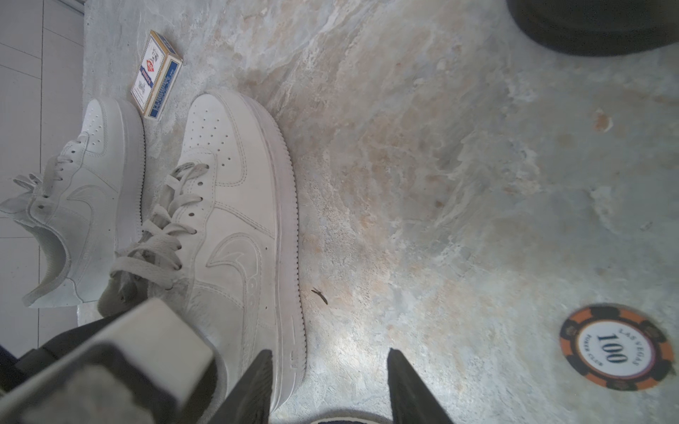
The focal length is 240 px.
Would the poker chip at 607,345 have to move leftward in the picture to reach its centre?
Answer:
yes
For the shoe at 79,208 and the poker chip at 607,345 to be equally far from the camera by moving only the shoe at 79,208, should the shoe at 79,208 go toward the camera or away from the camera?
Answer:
toward the camera
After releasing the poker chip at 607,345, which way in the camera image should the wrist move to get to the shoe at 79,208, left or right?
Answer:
left
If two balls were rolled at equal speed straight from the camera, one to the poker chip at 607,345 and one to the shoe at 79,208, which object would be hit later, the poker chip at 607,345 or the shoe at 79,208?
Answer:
the shoe
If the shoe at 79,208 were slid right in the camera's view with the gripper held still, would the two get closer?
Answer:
yes
